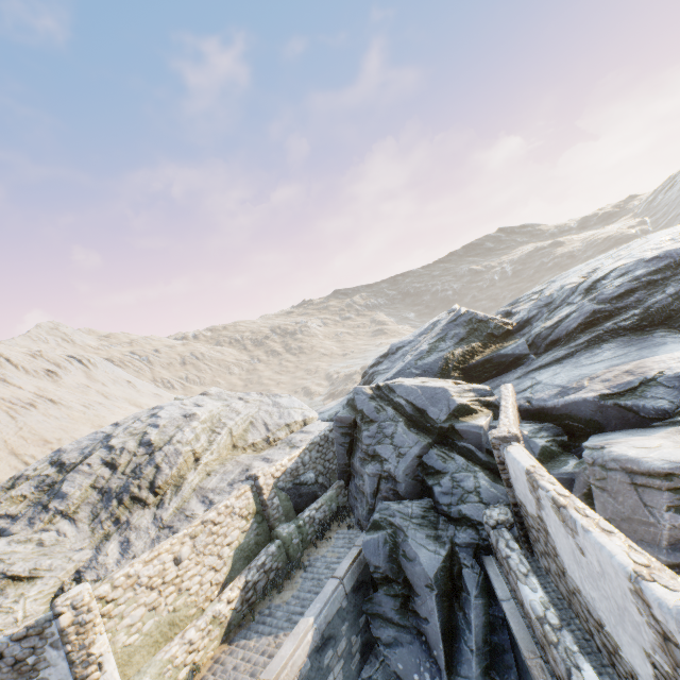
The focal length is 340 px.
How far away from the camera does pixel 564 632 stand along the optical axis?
19.3ft

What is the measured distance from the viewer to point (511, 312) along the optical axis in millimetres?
22625

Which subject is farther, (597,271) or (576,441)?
(597,271)

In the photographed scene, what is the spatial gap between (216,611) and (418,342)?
1592cm

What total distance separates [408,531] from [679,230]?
19.6 m

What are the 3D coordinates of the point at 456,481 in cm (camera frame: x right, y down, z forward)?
(373, 454, 1089)

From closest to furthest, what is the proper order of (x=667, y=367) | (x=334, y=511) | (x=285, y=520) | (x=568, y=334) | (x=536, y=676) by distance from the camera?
1. (x=536, y=676)
2. (x=667, y=367)
3. (x=285, y=520)
4. (x=334, y=511)
5. (x=568, y=334)

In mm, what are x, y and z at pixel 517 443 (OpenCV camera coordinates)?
(4539, 2642, 8672)

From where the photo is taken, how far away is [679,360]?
416 inches

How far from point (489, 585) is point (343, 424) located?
25.1 feet

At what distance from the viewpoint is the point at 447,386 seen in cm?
1348

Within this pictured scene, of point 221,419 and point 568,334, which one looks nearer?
point 568,334

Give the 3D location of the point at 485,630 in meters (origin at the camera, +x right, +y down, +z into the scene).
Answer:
(3.77, 7.55, 8.83)

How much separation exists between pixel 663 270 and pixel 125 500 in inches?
992

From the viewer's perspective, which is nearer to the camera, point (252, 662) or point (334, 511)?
point (252, 662)

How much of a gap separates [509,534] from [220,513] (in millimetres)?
8698

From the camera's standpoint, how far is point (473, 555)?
9.60 meters

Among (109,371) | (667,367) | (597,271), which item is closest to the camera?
(667,367)

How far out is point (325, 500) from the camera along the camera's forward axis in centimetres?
1422

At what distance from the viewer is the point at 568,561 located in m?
6.35

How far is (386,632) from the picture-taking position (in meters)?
9.91

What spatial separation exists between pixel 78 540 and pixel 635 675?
16787 mm

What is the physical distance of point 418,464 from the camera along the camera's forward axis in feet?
38.4
